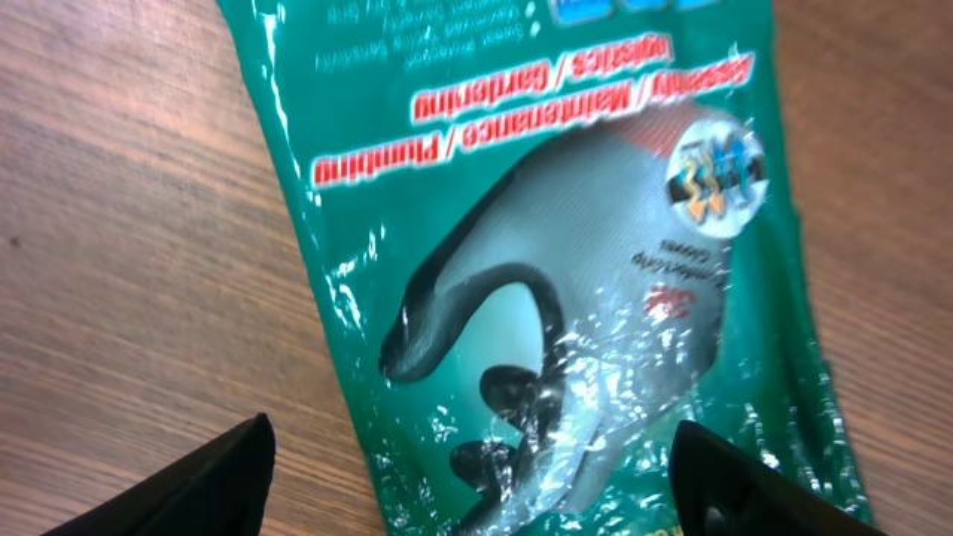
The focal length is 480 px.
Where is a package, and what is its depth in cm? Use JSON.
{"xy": [527, 143], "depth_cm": 12.1}
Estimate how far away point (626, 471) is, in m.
0.132
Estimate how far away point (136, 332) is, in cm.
12.8
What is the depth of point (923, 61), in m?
0.149
